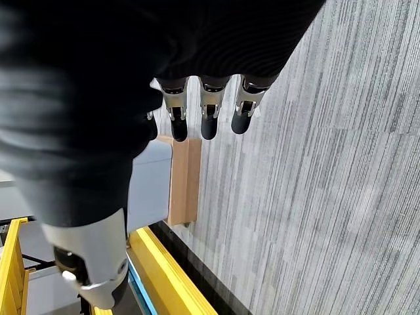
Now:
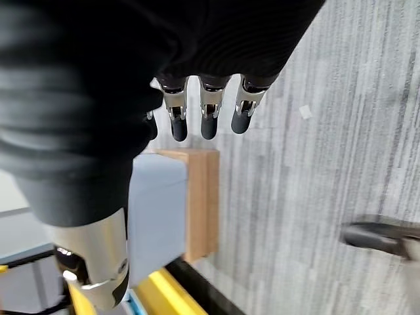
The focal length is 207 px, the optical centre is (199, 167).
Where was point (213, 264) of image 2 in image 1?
[192, 232]
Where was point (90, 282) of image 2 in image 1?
on the gripper
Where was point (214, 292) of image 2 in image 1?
[192, 255]
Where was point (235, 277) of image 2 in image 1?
[207, 243]
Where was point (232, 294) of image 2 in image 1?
[204, 257]
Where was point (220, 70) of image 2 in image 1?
on the gripper
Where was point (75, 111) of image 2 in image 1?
on the gripper
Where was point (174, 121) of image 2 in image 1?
on the gripper
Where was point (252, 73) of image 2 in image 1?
on the gripper
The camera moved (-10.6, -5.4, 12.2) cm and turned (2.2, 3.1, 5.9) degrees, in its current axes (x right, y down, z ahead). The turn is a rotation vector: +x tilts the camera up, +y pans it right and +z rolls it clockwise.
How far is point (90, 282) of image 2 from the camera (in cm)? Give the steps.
Same point in image 1: it moves with the camera, so can't triangulate
Depth ≈ 7.4 cm
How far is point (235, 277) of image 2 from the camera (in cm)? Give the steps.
Same point in image 1: (207, 243)
Lens distortion: small
With the camera's turn undone = (207, 243) rotated by (-2.2, -3.1, -5.9) degrees = (204, 251)
Parallax in x = 204 - 235 = -31 px
Pixels from centre = 204 - 199 = 5 px
Depth = (focal length * move right - pixels from centre * move ahead) / parallax = (207 * (-10.6) - 5 * 12.2) / (-31) = (-2194.2 - 61) / (-31) = -2255.2 / (-31) = 72.7 cm
